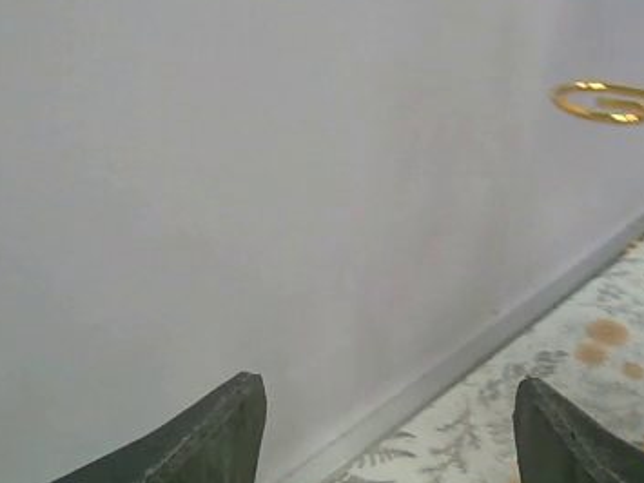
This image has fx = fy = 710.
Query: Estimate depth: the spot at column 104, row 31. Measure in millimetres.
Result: 306 mm from the camera.
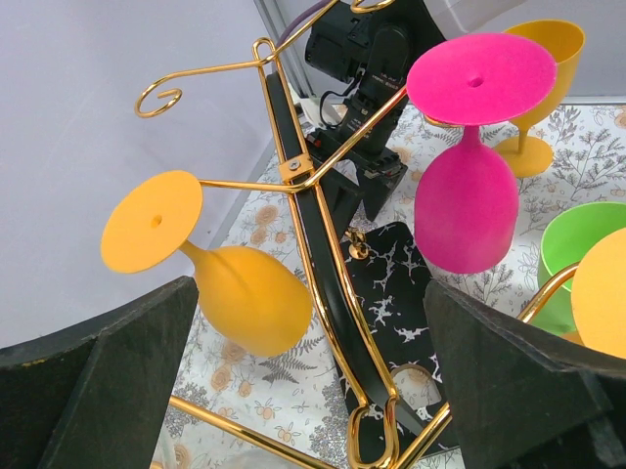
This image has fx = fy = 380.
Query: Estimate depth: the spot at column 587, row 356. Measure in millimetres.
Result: 76 mm from the camera.
